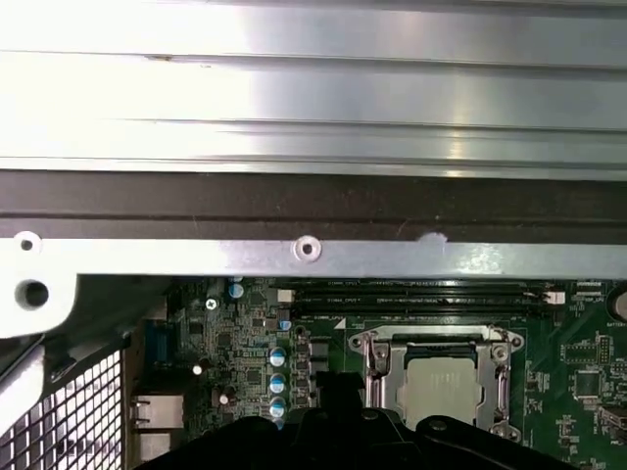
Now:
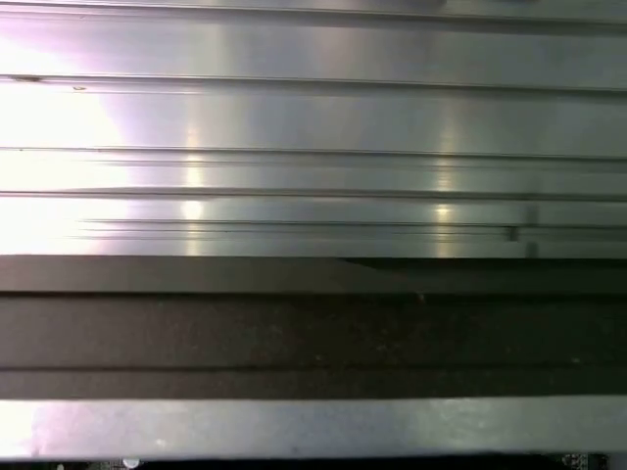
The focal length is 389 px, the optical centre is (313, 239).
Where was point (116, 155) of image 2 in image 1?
[235, 126]
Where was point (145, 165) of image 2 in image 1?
[260, 136]
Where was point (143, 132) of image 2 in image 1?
[261, 105]
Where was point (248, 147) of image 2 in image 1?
[353, 119]
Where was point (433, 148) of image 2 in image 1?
[515, 120]
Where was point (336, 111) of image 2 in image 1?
[432, 87]
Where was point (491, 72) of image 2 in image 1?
[570, 52]
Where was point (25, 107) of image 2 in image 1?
[157, 83]
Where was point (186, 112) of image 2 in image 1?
[300, 87]
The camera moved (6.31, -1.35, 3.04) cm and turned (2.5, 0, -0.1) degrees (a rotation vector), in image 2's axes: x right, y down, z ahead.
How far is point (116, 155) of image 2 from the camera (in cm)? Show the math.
Same point in image 1: (235, 126)
Lens distortion: small
Corrected for the turn = (235, 126) rotated by (-2.5, 0, 0.1) degrees = (236, 144)
Shift in x = 236 - 116 = 120 px
Pixels from centre = 236 - 313 = -77 px
Depth = (focal length · move right - pixels from centre · move ahead) / shift = (389 · 6.31 - (-77) · 3.04) / 120 = (2454.59 - (-234.08)) / 120 = 2688.67 / 120 = 22.4 cm
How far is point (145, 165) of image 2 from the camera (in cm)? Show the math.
Same point in image 1: (260, 136)
Lens distortion: small
Corrected for the turn = (260, 136) rotated by (-2.5, 0, 0.1) degrees = (261, 154)
Shift in x = 261 - 145 = 116 px
Pixels from centre = 261 - 313 = -52 px
Depth = (focal length · move right - pixels from centre · move ahead) / shift = (389 · 6.31 - (-52) · 3.04) / 116 = (2454.59 - (-158.08)) / 116 = 2612.67 / 116 = 22.5 cm
